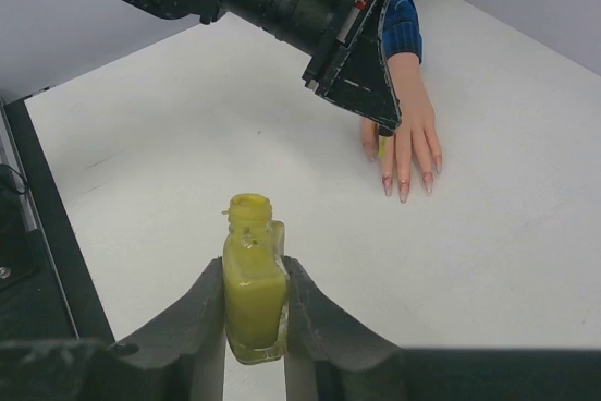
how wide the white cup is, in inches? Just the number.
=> not in this picture
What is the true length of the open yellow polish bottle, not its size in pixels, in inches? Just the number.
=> 1.9
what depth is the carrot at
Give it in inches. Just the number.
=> not in this picture
